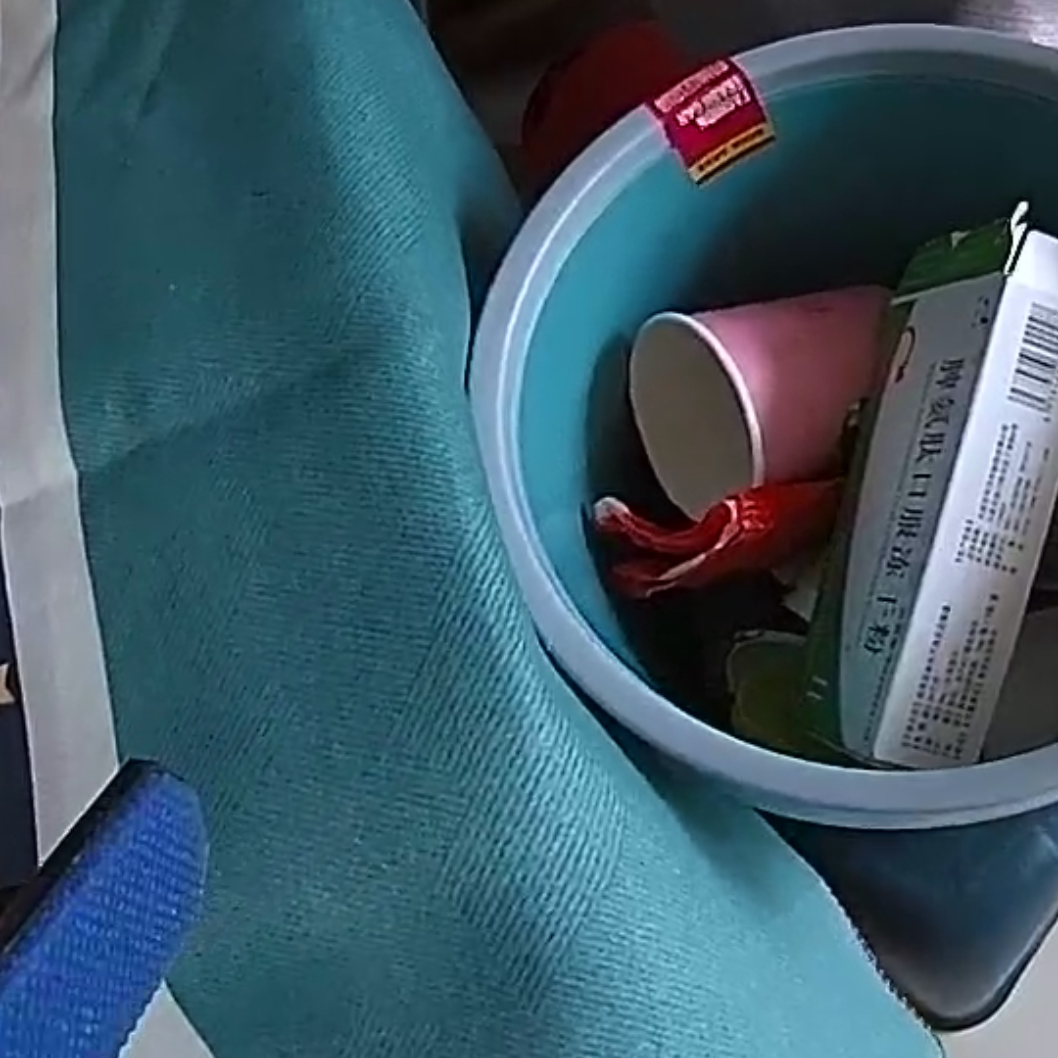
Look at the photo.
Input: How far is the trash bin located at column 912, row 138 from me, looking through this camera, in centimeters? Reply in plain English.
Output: The trash bin located at column 912, row 138 sits 37.5 cm from the camera.
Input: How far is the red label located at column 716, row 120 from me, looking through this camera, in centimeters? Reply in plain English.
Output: The red label located at column 716, row 120 sits 36.0 cm from the camera.
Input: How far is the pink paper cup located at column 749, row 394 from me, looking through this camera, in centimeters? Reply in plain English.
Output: The pink paper cup located at column 749, row 394 sits 35.7 cm from the camera.
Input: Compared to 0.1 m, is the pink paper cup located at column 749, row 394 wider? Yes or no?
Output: No
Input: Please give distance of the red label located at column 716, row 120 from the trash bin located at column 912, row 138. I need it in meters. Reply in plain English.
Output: Measured point to point, the red label located at column 716, row 120 and the trash bin located at column 912, row 138 are 0.065 m apart.
